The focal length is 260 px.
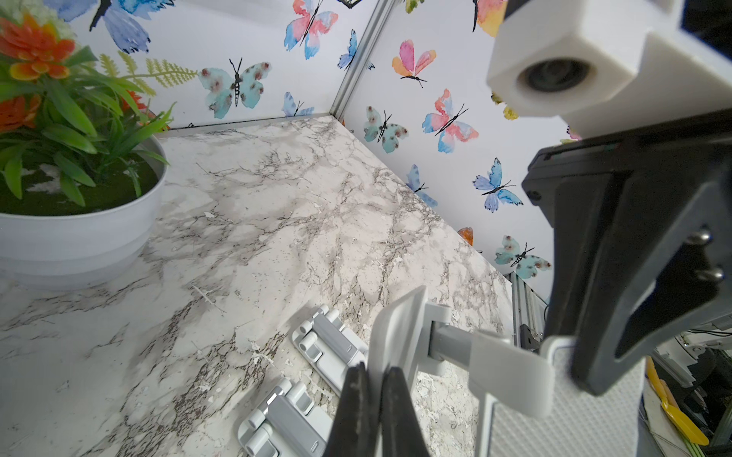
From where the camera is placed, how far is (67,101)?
143 mm

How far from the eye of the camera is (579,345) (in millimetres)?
92

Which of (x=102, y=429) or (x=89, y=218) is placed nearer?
(x=89, y=218)

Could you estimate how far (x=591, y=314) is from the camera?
0.303 feet

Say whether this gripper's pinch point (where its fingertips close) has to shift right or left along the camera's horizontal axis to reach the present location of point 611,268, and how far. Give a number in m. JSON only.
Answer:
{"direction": "right", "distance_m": 0.086}

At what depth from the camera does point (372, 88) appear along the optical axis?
758 millimetres

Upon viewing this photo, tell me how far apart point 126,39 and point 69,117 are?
0.833ft

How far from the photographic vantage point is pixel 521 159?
68.0 cm

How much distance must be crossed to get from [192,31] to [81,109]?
0.974ft

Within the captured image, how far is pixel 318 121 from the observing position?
0.710m

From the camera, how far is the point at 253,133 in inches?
20.30

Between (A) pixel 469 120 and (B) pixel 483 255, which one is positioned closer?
(A) pixel 469 120

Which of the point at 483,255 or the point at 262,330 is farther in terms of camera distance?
the point at 483,255

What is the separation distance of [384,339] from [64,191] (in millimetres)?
234

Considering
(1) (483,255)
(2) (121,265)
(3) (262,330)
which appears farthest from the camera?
(1) (483,255)

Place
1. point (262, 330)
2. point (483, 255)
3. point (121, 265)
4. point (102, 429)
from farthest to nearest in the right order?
point (483, 255) → point (262, 330) → point (121, 265) → point (102, 429)

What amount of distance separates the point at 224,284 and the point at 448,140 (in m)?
0.656

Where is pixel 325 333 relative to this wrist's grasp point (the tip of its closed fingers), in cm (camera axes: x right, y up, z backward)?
(-5.5, -6.6, -22.2)

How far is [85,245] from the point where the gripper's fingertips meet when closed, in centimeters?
22.8

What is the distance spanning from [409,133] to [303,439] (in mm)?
721

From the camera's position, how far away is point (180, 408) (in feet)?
0.735

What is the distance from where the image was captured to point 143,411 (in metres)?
0.211

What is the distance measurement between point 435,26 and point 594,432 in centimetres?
78.4

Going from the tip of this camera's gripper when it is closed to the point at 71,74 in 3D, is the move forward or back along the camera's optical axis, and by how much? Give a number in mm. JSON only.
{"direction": "forward", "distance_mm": 52}

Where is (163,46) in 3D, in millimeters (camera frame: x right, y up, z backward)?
(-275, 234, -343)

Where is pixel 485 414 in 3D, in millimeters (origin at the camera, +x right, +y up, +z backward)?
(38, -55, -83)

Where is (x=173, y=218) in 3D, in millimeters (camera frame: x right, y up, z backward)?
(-245, 18, -321)
